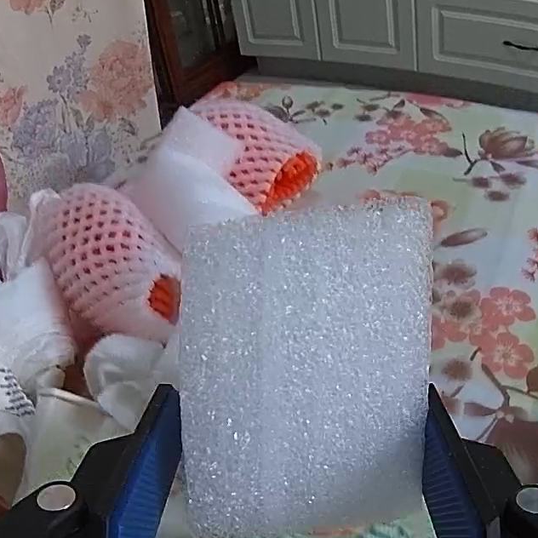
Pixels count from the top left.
The foam block at column 302, row 358 width in inches?
2.0
